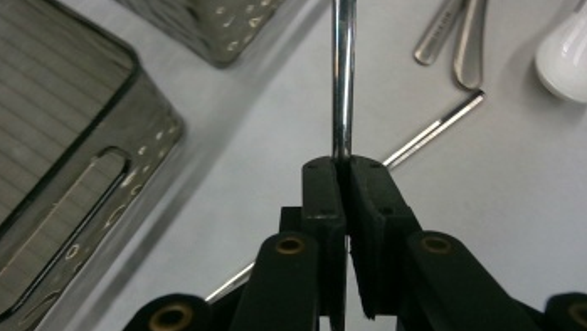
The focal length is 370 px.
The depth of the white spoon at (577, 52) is 22.0 cm.
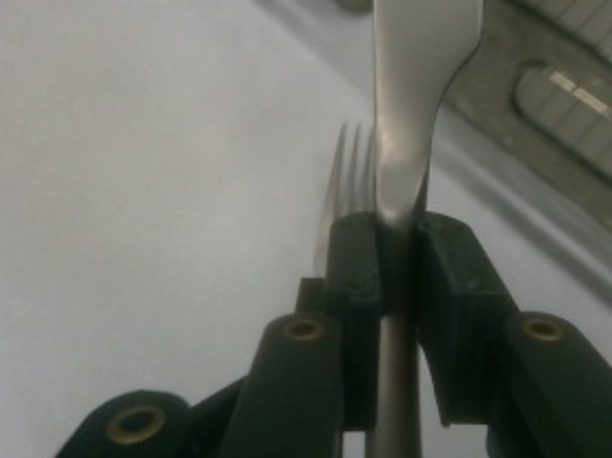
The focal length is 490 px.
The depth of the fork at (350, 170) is 19.8 cm.
